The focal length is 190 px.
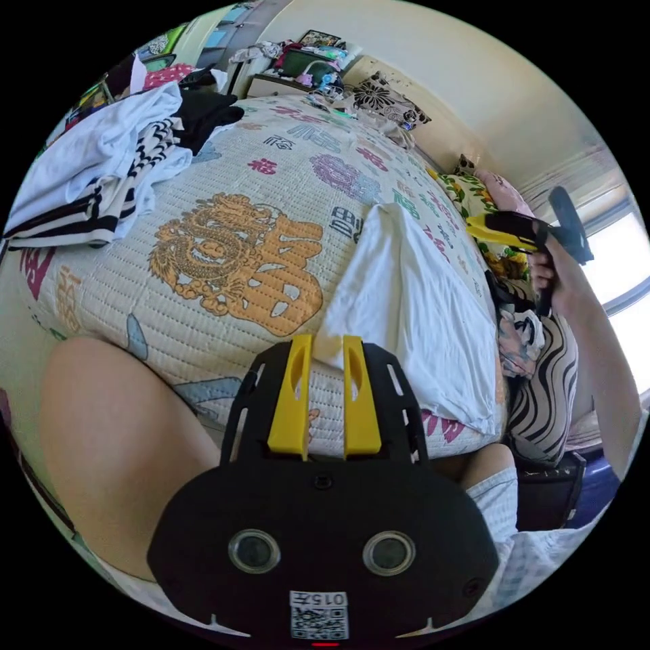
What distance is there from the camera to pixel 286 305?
18.8 centimetres

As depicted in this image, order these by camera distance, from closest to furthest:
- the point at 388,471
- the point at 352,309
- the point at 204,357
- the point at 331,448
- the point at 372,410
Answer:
the point at 388,471 < the point at 372,410 < the point at 204,357 < the point at 331,448 < the point at 352,309

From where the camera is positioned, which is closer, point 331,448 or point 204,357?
point 204,357

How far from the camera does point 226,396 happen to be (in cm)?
14.4

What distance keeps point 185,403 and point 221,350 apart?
0.197 ft

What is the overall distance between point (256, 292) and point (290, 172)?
0.24 m

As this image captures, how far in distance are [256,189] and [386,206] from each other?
255 millimetres

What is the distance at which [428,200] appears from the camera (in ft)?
1.79

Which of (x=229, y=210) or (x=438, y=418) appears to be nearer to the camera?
(x=229, y=210)

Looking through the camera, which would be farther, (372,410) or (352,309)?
(352,309)

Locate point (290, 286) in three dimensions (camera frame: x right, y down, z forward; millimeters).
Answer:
(-41, -48, 197)

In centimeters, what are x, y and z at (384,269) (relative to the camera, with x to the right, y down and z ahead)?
(8.3, -9.4, 27.1)

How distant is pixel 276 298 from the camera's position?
0.18 metres

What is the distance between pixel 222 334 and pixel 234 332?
1.1 cm

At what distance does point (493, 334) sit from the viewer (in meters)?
0.48

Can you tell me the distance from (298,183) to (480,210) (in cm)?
128.8

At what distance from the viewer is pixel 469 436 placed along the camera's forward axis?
0.987 feet

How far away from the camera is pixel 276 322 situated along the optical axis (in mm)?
178

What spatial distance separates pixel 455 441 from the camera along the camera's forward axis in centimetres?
28.0

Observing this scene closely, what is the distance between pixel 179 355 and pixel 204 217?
157 mm

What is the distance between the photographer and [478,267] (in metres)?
0.65

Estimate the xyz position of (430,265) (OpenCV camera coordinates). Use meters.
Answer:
(0.208, -0.136, 0.344)

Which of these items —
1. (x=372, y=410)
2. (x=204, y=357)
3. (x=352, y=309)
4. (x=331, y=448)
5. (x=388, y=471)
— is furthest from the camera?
(x=352, y=309)
